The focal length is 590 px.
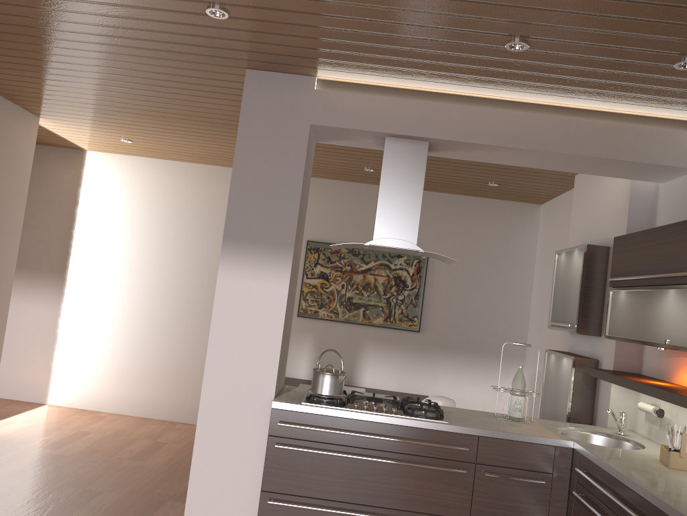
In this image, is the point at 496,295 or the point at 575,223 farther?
the point at 496,295

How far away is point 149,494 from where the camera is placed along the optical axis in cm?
406

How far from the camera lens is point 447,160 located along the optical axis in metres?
4.84

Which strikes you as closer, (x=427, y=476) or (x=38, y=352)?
(x=427, y=476)

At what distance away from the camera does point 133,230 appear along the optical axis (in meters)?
6.30

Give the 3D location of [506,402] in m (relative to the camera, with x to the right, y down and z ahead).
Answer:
(1.67, 1.48, 6.07)

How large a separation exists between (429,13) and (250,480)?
248 centimetres

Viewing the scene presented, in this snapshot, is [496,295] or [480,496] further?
[496,295]

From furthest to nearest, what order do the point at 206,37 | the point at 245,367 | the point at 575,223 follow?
the point at 575,223 > the point at 245,367 > the point at 206,37

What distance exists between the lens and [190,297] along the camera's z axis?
245 inches

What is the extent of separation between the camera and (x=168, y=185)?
20.7 feet

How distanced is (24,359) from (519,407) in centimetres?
518

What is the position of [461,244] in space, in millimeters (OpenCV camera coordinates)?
(1225, -143, 6190)

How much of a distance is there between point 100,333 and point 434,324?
349cm

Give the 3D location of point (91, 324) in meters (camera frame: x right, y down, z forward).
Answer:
(-2.64, 0.70, 6.24)

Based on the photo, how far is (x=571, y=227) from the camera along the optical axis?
4756mm

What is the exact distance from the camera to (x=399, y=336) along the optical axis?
20.2ft

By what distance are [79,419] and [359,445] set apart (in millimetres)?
3779

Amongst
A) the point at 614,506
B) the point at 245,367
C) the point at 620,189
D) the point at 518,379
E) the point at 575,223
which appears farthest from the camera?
the point at 575,223

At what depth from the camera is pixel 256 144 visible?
333cm

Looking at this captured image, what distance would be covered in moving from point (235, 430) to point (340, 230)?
130 inches

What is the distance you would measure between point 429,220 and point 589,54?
3.61m

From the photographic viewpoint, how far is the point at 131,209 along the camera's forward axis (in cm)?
631
